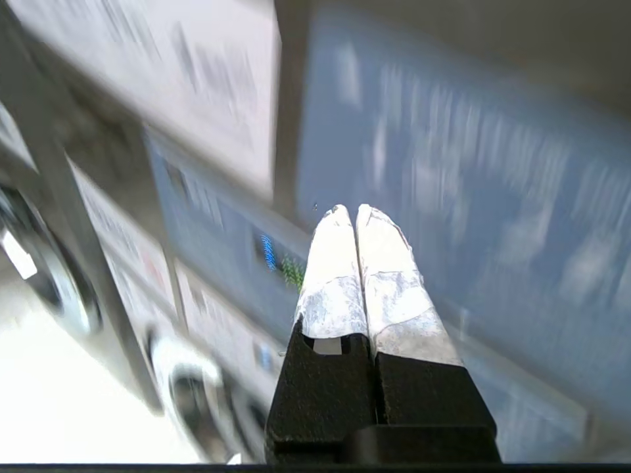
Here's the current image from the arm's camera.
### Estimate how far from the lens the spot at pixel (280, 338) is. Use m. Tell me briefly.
I'd say 0.310 m.

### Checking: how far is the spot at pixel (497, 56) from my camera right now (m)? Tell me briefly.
The camera is 0.120 m from the spot at pixel (497, 56).

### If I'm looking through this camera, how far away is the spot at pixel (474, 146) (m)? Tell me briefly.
0.138 m.

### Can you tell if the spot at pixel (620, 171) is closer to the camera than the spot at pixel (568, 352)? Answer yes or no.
yes

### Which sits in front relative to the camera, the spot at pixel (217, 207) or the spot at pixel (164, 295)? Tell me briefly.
Looks like the spot at pixel (217, 207).

